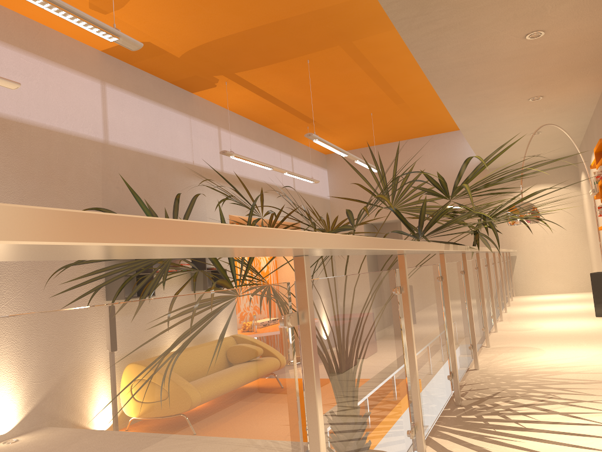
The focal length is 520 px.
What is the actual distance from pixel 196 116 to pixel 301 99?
1692 millimetres

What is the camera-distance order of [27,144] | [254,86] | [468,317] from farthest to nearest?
[254,86] → [27,144] → [468,317]

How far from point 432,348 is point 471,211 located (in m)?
0.72

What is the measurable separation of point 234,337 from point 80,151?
508cm

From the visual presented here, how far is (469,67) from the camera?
4881 millimetres

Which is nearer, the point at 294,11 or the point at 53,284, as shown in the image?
the point at 53,284

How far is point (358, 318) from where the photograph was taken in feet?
5.37

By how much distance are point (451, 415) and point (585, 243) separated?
8439 mm

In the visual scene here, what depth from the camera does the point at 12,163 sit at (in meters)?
4.71

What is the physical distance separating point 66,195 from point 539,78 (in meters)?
4.96

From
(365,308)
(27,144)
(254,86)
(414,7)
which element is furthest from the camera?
(254,86)

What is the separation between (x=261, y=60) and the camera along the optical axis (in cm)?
651

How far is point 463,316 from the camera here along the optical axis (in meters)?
3.73

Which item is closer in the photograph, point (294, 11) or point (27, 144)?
point (27, 144)

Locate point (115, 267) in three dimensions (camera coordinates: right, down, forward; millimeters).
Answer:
(-987, 221, 2774)

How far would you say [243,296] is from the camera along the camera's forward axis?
40.1 inches

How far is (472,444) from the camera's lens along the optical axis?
2337mm

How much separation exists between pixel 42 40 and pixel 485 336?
16.9ft

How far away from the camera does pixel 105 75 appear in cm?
591

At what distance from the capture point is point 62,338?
24.8 inches

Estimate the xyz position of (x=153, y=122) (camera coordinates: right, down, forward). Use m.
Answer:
(-1.87, -1.31, 6.58)

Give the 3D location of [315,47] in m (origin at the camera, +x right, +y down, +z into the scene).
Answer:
(0.17, -2.14, 6.29)

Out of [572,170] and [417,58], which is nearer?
[417,58]
